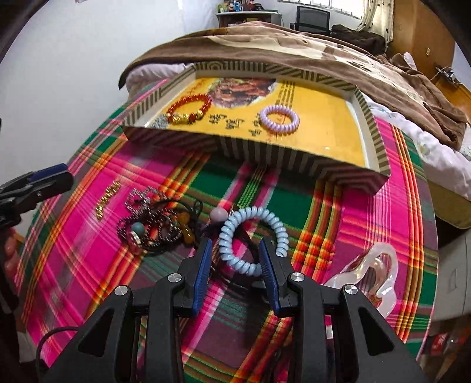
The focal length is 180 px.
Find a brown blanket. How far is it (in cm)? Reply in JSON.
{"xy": [308, 49], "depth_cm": 59.7}
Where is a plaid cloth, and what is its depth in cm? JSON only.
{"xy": [92, 254], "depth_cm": 14.0}
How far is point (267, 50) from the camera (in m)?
0.553
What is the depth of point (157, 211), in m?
0.154
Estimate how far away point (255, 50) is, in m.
0.546
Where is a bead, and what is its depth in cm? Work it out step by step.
Location: (218, 214)
Opposite edges: (209, 214), (228, 213)
Span in pixels = √((228 − 209)² + (214 − 213)²) = 19 px
True span ≈ 1.5 cm
Depth = focal length × true span / span in pixels = 180 × 1.5 / 19 = 14.2 cm
